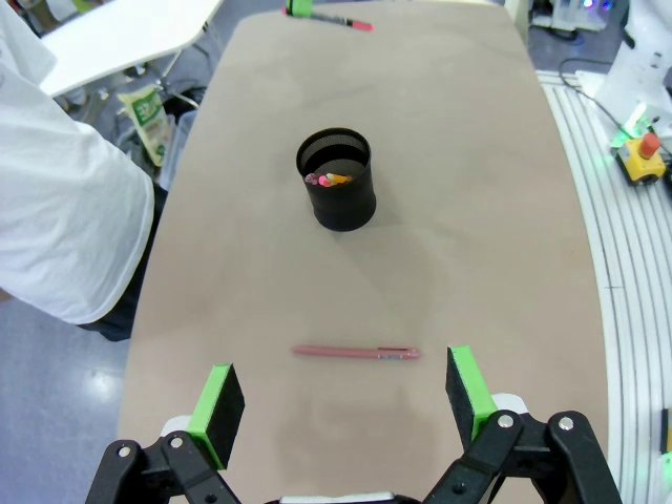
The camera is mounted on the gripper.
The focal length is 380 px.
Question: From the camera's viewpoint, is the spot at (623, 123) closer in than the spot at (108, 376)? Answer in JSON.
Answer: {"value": true}

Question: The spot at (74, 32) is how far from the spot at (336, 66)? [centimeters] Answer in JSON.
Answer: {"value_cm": 121.2}

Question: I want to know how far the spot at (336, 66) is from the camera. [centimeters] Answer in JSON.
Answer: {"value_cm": 61.2}

